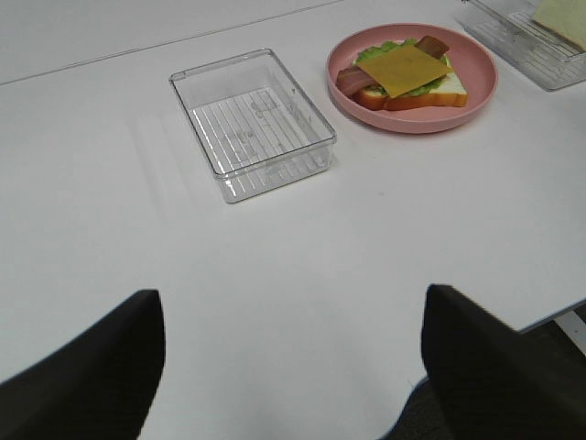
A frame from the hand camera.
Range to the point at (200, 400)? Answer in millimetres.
346 mm.
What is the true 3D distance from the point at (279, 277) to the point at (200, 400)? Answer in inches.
4.8 in.
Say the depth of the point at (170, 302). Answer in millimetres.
402 mm.
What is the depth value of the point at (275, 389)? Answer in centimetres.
35.0 cm.
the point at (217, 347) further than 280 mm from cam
Yes.
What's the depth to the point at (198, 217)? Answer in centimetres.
46.4 cm.
